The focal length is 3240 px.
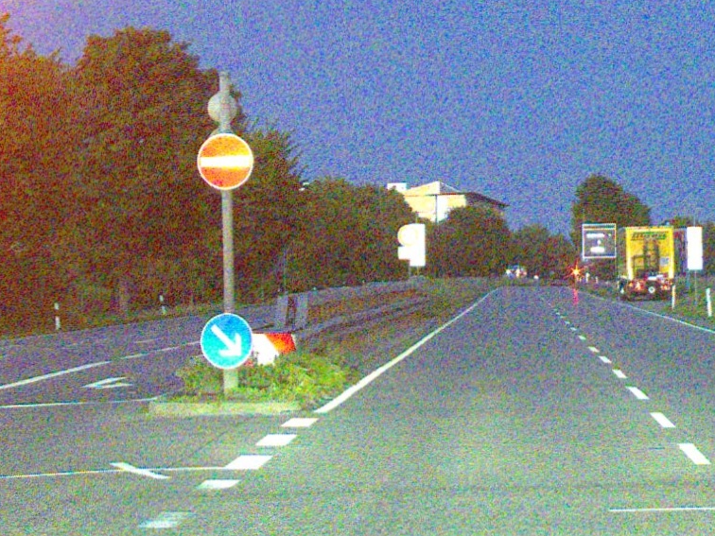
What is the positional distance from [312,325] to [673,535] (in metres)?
24.2

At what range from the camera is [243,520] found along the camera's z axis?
20004 millimetres

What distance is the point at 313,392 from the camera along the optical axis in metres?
34.3

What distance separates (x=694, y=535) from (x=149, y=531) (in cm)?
322

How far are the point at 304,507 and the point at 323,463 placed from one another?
4.80 m

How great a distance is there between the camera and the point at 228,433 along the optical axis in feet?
97.8

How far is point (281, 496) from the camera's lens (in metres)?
21.7

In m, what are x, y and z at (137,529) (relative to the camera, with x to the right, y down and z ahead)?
(-1.29, 1.53, 19.17)

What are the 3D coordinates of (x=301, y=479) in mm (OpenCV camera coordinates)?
(-410, 1539, 23754)

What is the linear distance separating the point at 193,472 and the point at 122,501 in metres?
3.01

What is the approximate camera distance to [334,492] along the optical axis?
74.2 ft

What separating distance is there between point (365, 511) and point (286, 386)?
15921mm

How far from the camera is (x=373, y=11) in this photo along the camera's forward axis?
35.1m

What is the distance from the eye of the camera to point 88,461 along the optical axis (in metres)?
26.2

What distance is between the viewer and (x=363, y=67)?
35.2 metres

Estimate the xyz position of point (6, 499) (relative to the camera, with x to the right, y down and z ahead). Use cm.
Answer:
(-236, 155, 2194)

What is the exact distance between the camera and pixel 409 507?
68.6 feet
